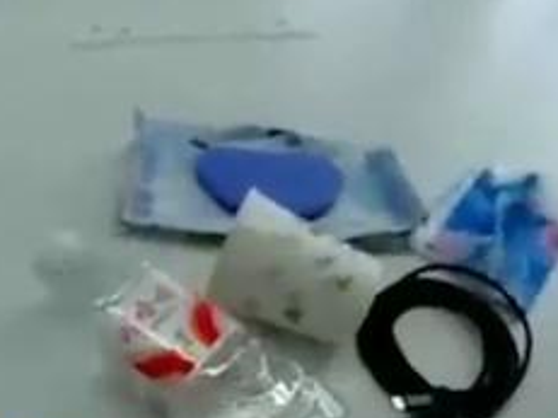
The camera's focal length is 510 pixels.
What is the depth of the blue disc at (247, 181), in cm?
38.2
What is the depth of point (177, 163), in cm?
35.8
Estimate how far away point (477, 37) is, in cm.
77.0
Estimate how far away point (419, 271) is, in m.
0.339
